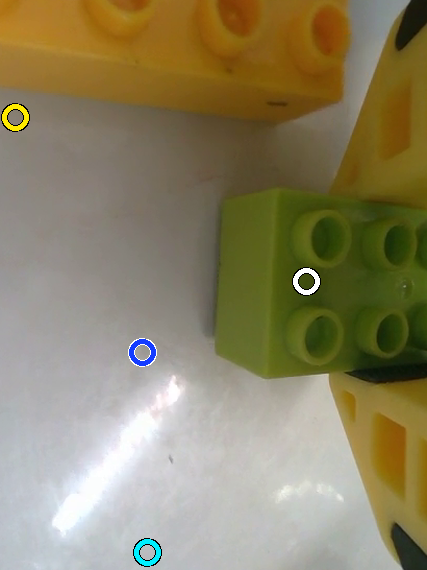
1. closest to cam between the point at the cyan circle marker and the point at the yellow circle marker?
The point at the yellow circle marker
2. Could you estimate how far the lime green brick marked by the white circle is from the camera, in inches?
About 2.9 inches
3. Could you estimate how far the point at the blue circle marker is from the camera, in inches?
About 3.2 inches
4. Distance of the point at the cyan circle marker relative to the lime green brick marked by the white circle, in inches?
About 2.7 inches
